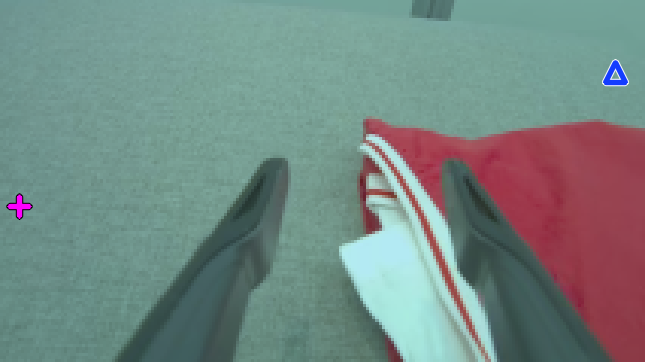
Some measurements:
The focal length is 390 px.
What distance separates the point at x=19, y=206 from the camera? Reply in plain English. The camera is 7.3in from the point at x=19, y=206.
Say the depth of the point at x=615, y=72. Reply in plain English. It's roughly 11.8in from the lens.
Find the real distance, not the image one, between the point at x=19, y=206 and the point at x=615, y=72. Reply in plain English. The distance is about 16.6in.
